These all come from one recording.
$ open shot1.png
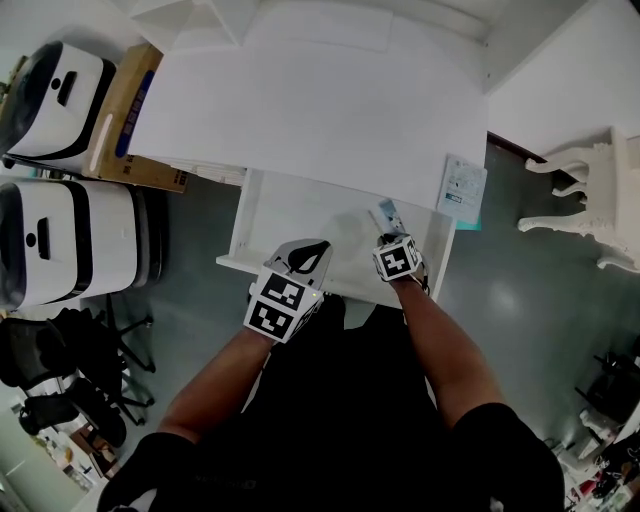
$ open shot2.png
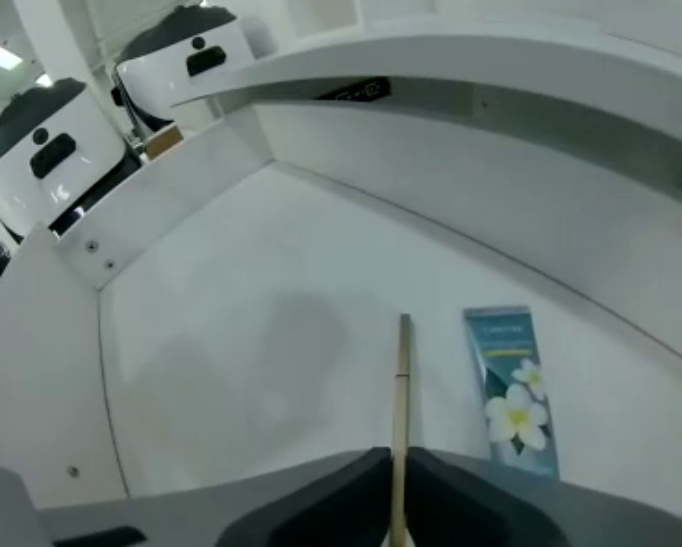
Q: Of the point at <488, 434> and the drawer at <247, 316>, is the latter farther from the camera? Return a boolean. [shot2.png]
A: True
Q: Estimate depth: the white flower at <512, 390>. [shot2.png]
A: Close to 9.9 centimetres.
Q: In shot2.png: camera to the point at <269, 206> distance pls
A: The point at <269, 206> sits about 29.5 centimetres away.
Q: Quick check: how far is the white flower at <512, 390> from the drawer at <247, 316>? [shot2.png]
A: Just about 17.2 centimetres.
